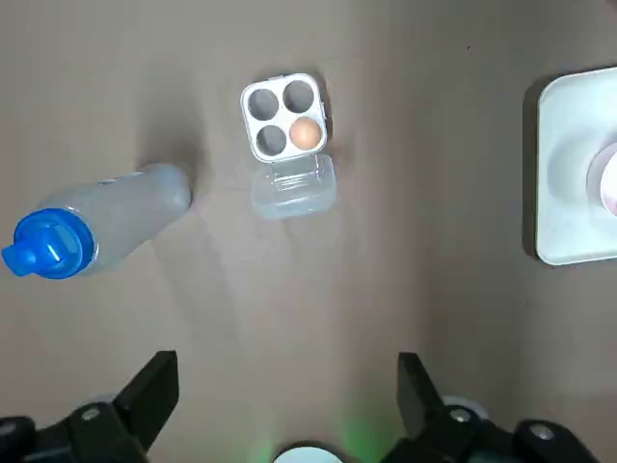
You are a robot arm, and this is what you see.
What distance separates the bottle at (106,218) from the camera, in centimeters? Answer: 35.4 centimeters
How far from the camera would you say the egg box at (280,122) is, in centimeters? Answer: 49.5 centimeters
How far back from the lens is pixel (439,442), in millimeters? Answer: 83 millimeters
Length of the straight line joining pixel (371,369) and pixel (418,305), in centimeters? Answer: 14.1 centimeters
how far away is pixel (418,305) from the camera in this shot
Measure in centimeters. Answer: 59.5 centimeters
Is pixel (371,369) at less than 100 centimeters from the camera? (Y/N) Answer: Y
